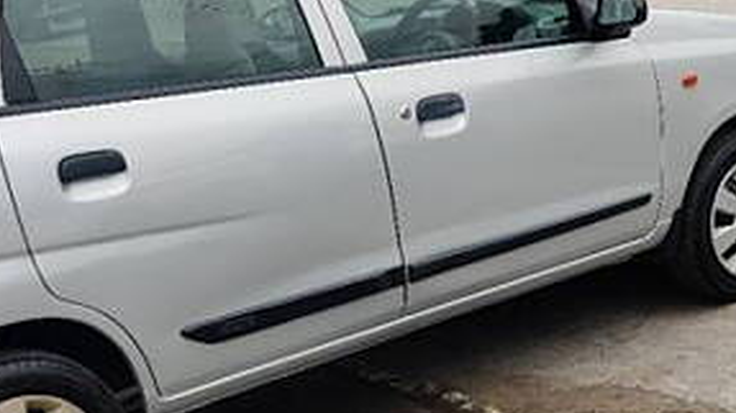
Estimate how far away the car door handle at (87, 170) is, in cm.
339.6
